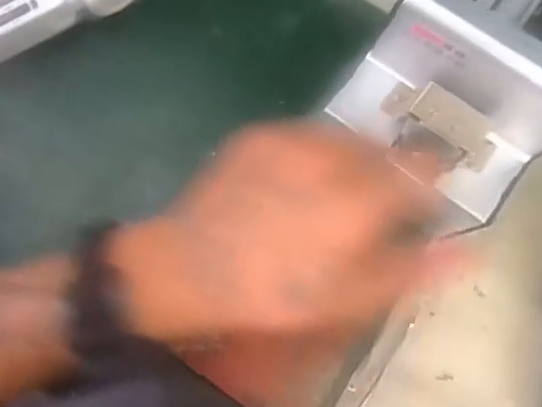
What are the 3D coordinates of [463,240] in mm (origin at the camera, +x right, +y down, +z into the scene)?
(136, 24, 449)

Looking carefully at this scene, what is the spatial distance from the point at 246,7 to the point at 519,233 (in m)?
0.273

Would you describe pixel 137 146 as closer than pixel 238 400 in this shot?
No

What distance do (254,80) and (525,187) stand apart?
0.217m

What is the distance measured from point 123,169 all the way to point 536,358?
12.68 inches

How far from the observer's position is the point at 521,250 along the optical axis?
0.455 meters

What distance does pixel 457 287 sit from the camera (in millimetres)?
445

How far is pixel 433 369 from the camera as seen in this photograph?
0.428 meters

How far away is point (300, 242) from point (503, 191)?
183 millimetres

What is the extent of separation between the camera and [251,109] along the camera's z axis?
0.447m

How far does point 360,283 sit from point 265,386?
0.137m

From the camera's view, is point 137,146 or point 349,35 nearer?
point 137,146

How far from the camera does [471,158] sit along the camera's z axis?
1.253ft

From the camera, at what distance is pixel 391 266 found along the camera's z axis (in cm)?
27.0

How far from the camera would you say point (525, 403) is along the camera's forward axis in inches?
17.14

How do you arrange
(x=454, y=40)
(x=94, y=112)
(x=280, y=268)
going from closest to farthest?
(x=280, y=268) → (x=454, y=40) → (x=94, y=112)

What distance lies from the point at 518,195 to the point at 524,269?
0.054 meters

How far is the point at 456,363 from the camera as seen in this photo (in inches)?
17.05

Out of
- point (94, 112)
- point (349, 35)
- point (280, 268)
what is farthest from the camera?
point (349, 35)

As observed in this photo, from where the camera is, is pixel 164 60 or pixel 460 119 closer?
pixel 460 119

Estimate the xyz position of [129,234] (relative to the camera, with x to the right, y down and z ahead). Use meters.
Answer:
(-0.072, 0.015, 0.274)

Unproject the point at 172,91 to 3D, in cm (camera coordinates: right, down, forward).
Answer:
(-7.9, -8.9, 42.9)

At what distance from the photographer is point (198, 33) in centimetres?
44.5
